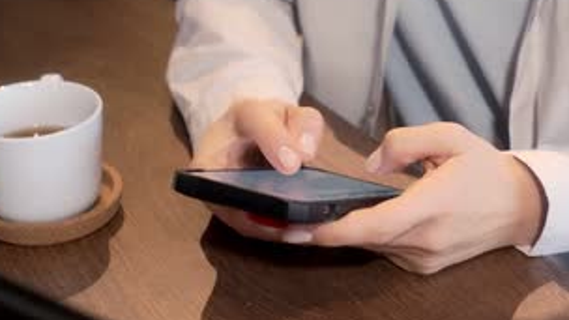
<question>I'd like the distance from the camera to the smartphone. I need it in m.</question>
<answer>0.932 meters, roughly.</answer>
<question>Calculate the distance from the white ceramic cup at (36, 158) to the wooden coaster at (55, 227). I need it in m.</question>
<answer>About 0.049 meters.</answer>
